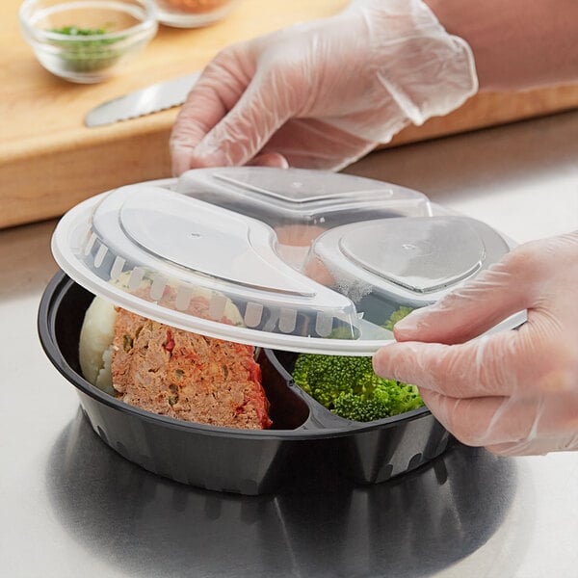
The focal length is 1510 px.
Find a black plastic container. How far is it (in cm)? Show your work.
Pixel: (226, 443)
Edge pixels: (50, 359), (429, 460)
Span in the image = √((429 - 50)² + (460 - 359)²) = 392 px
Actual span ≈ 17.8 cm
Depth = focal length · actual span / span in the image = 1510 · 17.8 / 392 = 68.6 cm
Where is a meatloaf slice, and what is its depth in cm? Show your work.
Pixel: (187, 375)
Edge pixels: (114, 344), (268, 407)
Span in the image = √((268 - 114)² + (407 - 344)²) = 166 px
Actual span ≈ 7.6 cm
Depth = focal length · actual span / span in the image = 1510 · 7.6 / 166 = 69.1 cm
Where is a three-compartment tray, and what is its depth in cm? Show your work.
Pixel: (274, 299)
Edge pixels: (39, 314), (516, 318)
Span in the image = √((516 - 39)² + (318 - 314)²) = 477 px
Actual span ≈ 21.6 cm
Depth = focal length · actual span / span in the image = 1510 · 21.6 / 477 = 68.4 cm
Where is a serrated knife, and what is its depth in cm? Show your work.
Pixel: (143, 101)
Edge pixels: (85, 121), (199, 74)
Span in the image = √((199 - 85)² + (121 - 74)²) = 123 px
Actual span ≈ 7.7 cm
Depth = focal length · actual span / span in the image = 1510 · 7.7 / 123 = 94.5 cm
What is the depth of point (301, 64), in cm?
84.7
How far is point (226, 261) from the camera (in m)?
0.667
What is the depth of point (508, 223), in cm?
93.6
